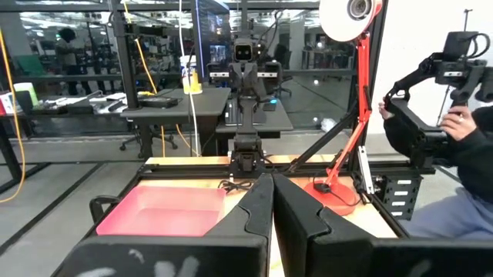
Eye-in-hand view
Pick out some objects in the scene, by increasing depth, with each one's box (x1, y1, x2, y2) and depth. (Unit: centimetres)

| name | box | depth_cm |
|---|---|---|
| red desk lamp | [304, 0, 383, 215] | 57.3 |
| pink plastic tray | [96, 185, 226, 236] | 68.2 |
| black desk | [120, 88, 230, 159] | 120.1 |
| black desk | [216, 101, 293, 155] | 121.6 |
| yellow and white container | [180, 55, 203, 95] | 140.6 |
| yellow and white container | [14, 82, 39, 106] | 183.3 |
| black desk | [0, 95, 119, 194] | 229.3 |

